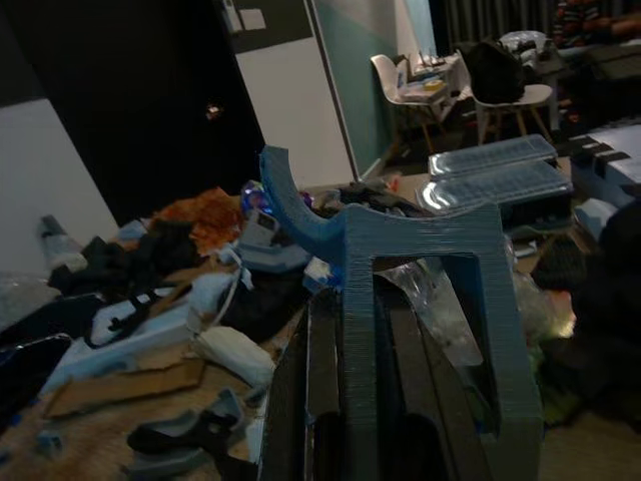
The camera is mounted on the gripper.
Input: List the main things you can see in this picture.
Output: Blue plastic parts, cardboard, clear-lidded boxes, white chairs, a dark door, assorted clutter
Input: Point (354, 305) closer than 200 mm to the lens? Reply YES or NO.
Output: YES.
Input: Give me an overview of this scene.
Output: A cluttered surface in a dim room is strewn with plastic parts, cardboard, bags and dark items, with a blue ridged part standing up close to the camera. Behind it are a dark door with a round knob, a pale wall and white chairs with items piled on them.
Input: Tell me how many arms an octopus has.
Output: An octopus has eight arms.
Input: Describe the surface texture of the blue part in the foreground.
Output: It is covered in fine parallel ridges, like the layer lines of a 3D print.
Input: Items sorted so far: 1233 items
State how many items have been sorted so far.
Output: So far, 1233 items have been sorted.
Input: How far does the camera sit from the bracket at (360, 321)? Roughly is fine. Answer in a sentence.
Output: In camera coordinates, the bracket at (360, 321) has a depth of 85 mm.
Input: How far is it from point (555, 156) over to the bracket at (360, 321)? Roughly is fine. Answer in a sentence.
Output: The estimated distance from the bracket at (360, 321) to point (555, 156) is 458 mm.
Input: what is distance of point (477, 314) to the camera
Roughly is fine. Answer in a sentence.
Output: Judging by eye, point (477, 314) is 90 mm from the camera.
